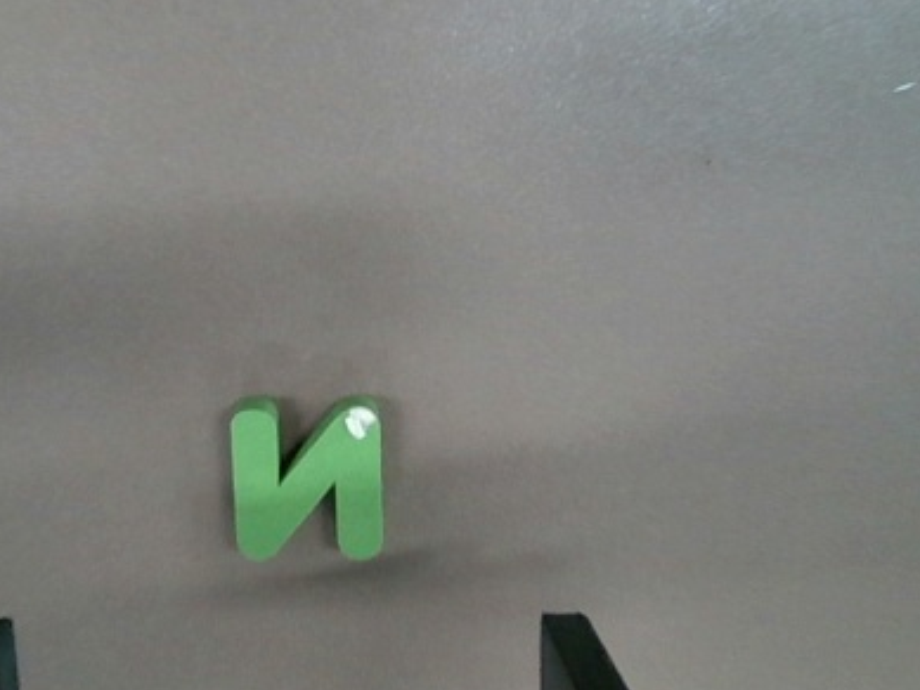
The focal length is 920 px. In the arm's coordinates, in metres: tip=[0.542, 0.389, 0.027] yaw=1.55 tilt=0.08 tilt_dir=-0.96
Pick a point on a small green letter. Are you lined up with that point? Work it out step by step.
Small green letter: at (337, 461)
Going straight down, the gripper lands at: (295, 561)
Gap right in the image ~ 0.009 m
Gap up in the image ~ 0.025 m
Image right, in the arm's axes = (cos(yaw), sin(yaw)) = (cos(1.55), sin(1.55)) = (0.021, 1.000)
Image up, in the arm's axes = (-sin(yaw), cos(yaw)) = (-1.000, 0.021)
Move = gap right * image right + gap up * image up = 0.009 * (0.021, 1.000) + 0.025 * (-1.000, 0.021) = (-0.025, 0.010) m
New position = tip + move = (0.542, 0.389) + (-0.025, 0.010) = (0.517, 0.399) m
Distance to move = sqrt((-0.025)**2 + 0.010**2) = 0.027 m
Lined up (within 0.02 m)? 0.027 >= 0.02, so no
